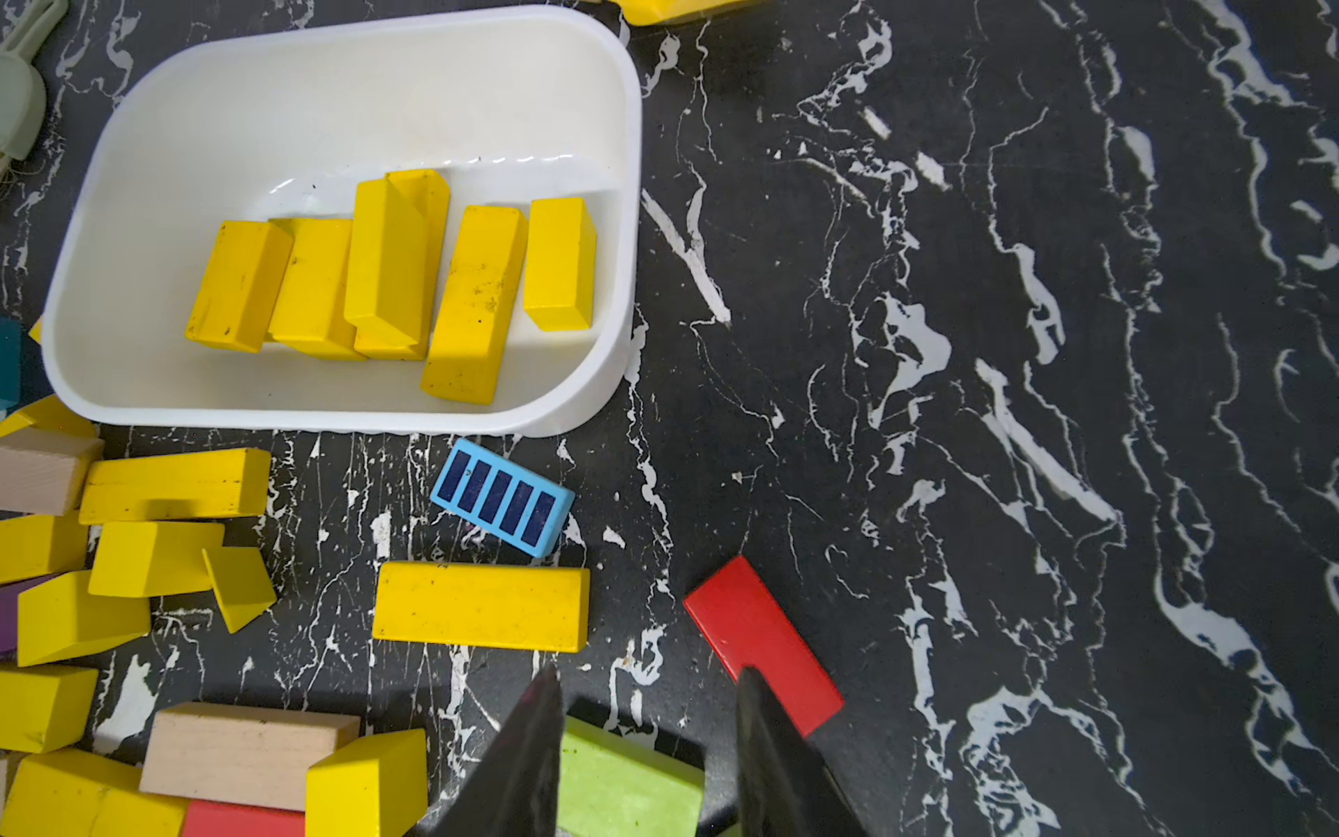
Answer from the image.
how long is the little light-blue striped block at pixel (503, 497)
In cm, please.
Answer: 5.9 centimeters
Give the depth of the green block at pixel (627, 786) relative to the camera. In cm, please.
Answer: 17.3 centimeters
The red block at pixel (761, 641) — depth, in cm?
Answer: 17.7 centimeters
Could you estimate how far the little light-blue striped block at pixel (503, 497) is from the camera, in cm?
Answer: 20.3 centimeters
